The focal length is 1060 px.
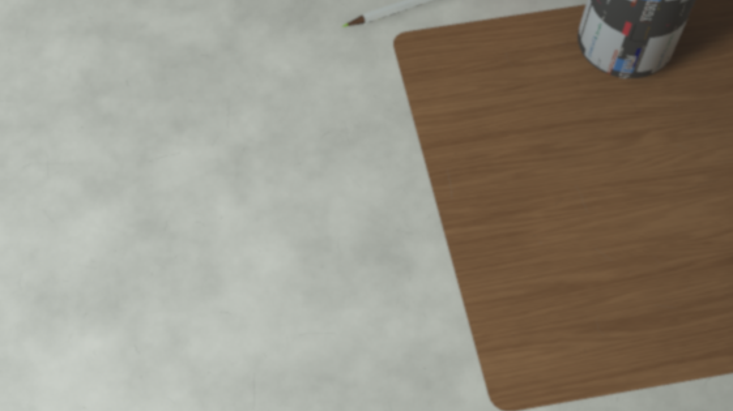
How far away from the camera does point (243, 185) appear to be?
833 mm

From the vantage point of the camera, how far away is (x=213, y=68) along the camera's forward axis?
89.1 centimetres

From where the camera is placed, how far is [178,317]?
77.3cm

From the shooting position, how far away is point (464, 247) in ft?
2.654

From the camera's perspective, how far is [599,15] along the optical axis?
85.0cm

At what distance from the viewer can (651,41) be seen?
33.29 inches

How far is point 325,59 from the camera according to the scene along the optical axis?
35.37 inches

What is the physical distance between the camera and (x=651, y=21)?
2.707 ft
